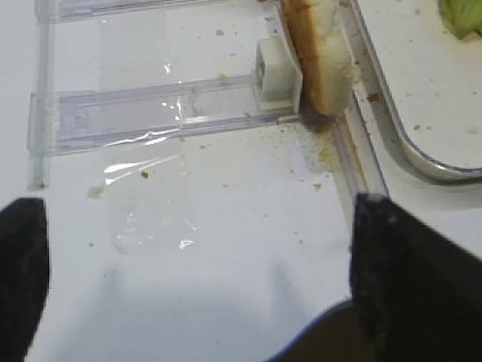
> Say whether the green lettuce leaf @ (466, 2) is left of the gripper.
no
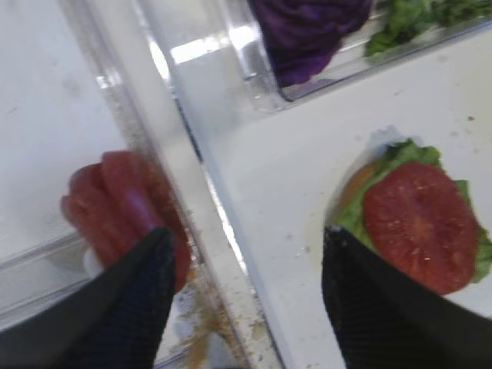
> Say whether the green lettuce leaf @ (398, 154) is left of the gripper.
no
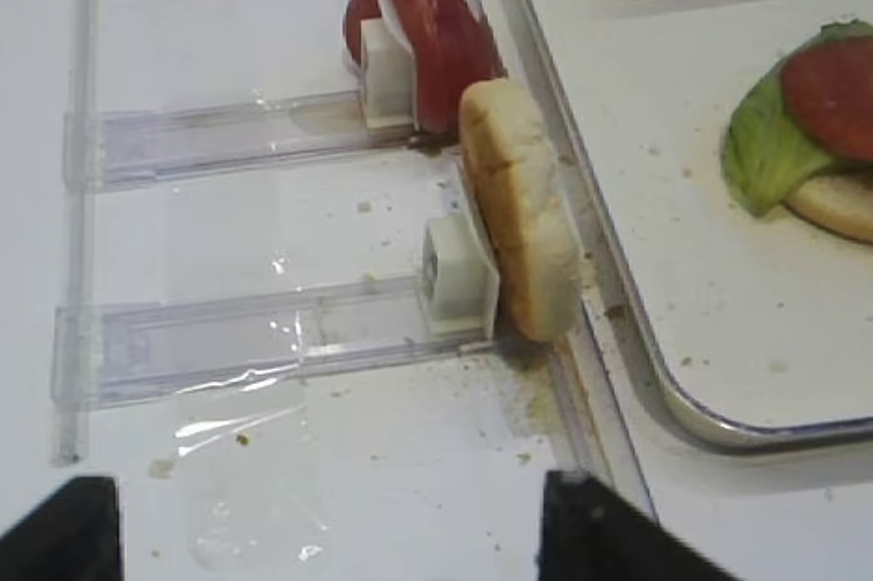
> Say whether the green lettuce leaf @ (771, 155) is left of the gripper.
no
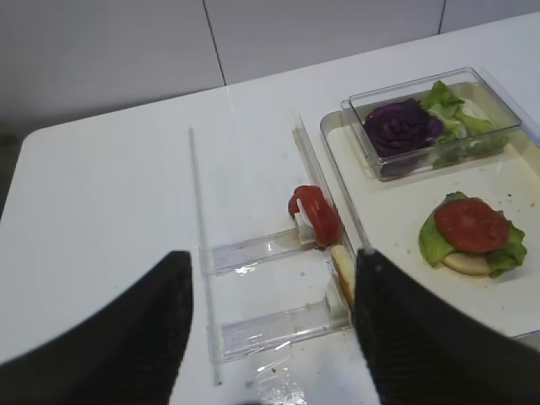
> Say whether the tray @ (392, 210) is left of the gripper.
no
